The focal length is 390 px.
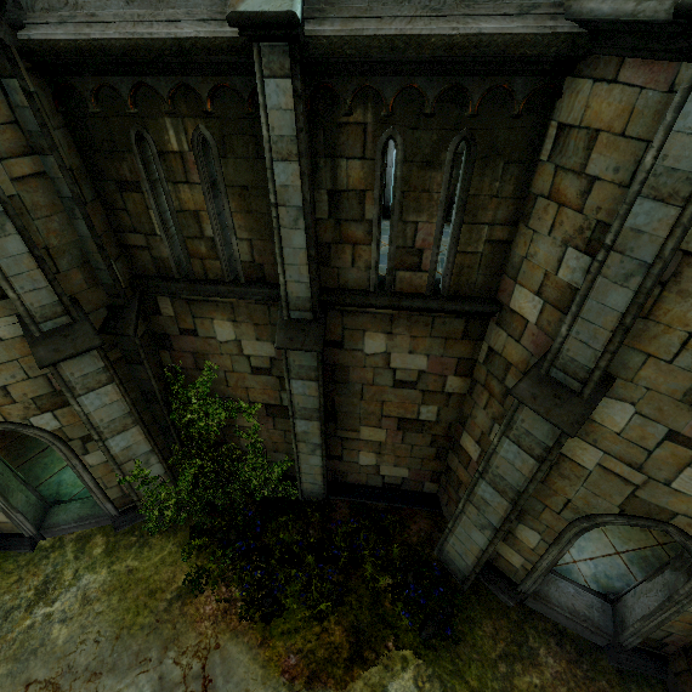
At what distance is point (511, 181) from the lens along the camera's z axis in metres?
5.53

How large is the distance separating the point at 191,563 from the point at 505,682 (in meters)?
6.89

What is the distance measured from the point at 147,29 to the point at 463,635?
11.4 m

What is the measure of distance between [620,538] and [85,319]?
12727 millimetres

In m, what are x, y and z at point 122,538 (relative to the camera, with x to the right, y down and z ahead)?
(-5.61, 4.82, 9.49)

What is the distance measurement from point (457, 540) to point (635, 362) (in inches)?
209

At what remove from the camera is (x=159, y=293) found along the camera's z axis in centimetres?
744

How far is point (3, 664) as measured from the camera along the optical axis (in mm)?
7492

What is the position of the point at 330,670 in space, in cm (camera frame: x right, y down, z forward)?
(-30, 636, 743)

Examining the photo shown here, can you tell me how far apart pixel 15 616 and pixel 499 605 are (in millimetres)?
10623

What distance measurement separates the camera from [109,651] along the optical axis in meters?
7.64

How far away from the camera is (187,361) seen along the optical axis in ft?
27.9

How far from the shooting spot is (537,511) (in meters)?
7.21

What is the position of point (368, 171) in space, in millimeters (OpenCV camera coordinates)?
(319, -2509, 5684)

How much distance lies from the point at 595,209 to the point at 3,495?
12.1m

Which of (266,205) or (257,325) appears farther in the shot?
(257,325)

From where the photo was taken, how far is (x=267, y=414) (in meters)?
9.14

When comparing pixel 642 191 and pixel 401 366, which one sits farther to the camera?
pixel 401 366

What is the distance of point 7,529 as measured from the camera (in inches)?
361

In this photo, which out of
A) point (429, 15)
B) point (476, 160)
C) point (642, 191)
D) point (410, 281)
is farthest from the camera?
point (410, 281)

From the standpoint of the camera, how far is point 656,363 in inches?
191

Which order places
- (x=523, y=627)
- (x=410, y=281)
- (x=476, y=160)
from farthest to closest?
(x=523, y=627)
(x=410, y=281)
(x=476, y=160)

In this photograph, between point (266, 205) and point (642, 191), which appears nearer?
point (642, 191)
